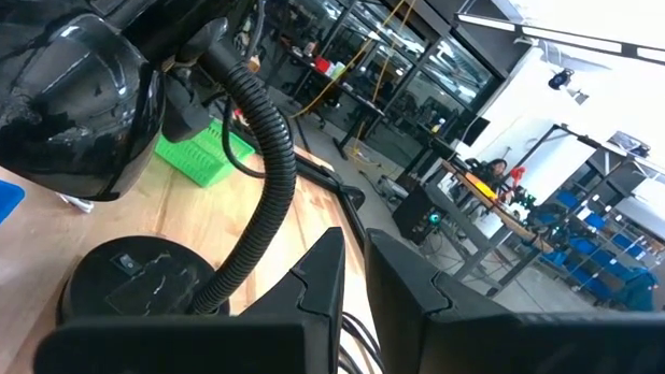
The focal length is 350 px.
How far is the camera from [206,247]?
0.400 metres

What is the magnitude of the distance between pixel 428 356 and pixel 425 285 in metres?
0.013

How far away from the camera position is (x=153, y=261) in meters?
0.296

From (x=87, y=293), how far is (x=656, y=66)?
358.5cm

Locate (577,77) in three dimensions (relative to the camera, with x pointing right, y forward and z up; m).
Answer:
(3.260, 4.651, 1.454)

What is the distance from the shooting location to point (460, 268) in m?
3.534

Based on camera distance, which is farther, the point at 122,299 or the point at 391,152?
the point at 391,152

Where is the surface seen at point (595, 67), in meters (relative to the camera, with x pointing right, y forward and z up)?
(3.377, 4.484, 1.539)

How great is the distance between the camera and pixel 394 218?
3828 mm

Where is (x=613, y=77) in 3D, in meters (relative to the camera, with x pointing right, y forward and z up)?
(3.464, 4.303, 1.343)

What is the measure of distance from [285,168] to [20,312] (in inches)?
8.13

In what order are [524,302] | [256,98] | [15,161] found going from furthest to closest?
[524,302]
[256,98]
[15,161]

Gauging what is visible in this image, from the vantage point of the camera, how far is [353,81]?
15.795 feet

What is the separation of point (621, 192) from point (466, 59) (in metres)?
2.691

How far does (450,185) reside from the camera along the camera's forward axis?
3.882 m

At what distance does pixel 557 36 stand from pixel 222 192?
372.1 centimetres

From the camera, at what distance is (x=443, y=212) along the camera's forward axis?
11.736 ft

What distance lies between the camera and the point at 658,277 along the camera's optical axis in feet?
15.078

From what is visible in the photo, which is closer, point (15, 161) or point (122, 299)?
point (15, 161)

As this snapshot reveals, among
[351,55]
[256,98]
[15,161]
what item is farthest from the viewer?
[351,55]

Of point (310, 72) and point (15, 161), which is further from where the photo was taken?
point (310, 72)

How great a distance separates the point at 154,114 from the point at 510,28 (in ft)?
14.086

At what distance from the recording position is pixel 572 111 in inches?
181.48
